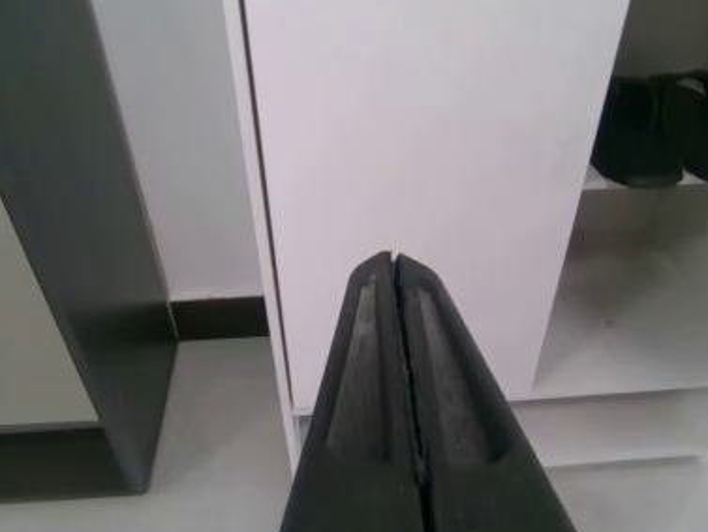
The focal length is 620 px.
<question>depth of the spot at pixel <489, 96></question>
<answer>Approx. 442 millimeters.</answer>
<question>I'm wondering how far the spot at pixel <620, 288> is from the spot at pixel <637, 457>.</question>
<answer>Approx. 202 millimeters.</answer>
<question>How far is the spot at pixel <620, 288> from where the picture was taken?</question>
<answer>Approx. 772 millimeters.</answer>
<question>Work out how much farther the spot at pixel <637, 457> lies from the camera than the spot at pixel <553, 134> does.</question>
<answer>Approx. 258 millimeters.</answer>
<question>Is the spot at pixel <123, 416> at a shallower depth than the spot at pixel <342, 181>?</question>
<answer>No.</answer>
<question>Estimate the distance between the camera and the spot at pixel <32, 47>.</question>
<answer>Approx. 497 millimeters.</answer>
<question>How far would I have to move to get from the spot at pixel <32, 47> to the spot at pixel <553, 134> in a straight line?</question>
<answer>Approx. 407 millimeters.</answer>
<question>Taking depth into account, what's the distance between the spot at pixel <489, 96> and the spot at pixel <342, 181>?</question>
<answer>Approx. 119 millimeters.</answer>
